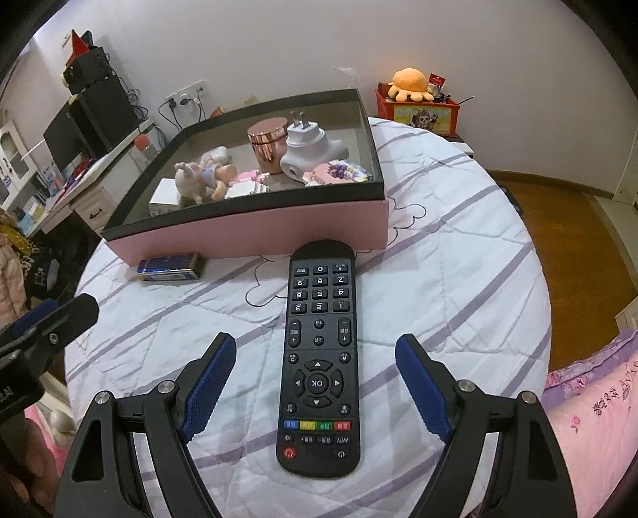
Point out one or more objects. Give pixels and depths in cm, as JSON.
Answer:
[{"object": "black remote control", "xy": [319, 359], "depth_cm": 13.2}, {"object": "pink box", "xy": [255, 231], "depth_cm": 17.7}, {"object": "orange plush", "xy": [415, 96], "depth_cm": 71.1}]

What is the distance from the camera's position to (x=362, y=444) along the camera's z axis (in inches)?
4.25

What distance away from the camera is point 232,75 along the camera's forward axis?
2.678 ft

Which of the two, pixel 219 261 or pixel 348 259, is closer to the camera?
pixel 348 259

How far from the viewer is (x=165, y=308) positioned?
189mm

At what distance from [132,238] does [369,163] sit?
0.241m

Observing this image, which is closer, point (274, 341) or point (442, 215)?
point (274, 341)

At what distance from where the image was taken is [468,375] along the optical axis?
115 millimetres

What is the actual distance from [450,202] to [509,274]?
0.279ft

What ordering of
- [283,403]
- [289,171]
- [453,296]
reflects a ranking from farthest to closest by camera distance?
[289,171] → [453,296] → [283,403]

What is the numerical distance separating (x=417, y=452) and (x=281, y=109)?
0.399 meters

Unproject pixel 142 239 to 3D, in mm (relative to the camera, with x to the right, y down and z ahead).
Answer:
(-163, -32, 191)

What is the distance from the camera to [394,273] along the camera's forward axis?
0.165 metres

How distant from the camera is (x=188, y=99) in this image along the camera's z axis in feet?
2.860

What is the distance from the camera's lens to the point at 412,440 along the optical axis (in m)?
0.103

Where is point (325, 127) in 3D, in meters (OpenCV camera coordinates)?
(0.017, -0.207, 0.306)

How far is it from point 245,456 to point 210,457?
0.026 m

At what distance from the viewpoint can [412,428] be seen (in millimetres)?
107
